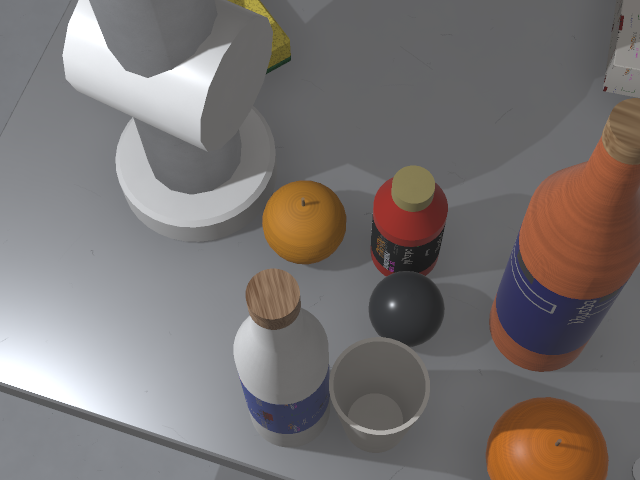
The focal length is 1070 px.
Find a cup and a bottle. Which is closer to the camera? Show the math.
Cup: at (378, 392), depth ≈ 79.4 cm
Bottle: at (282, 362), depth ≈ 63.5 cm
Depths: 63.5 < 79.4
Closer: bottle
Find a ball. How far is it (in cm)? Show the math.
Pixel: (406, 308)
Endpoints: (371, 294), (442, 319)
Apparent span = √((442 − 371)² + (319 − 294)²) = 75 px
Physical span ≈ 5.5 cm
Distance = focal length × physical span / apparent span = 1070 × 5.5 / 75 = 78.5 cm
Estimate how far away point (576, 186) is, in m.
0.609
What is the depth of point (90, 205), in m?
0.869
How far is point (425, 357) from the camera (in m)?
0.811
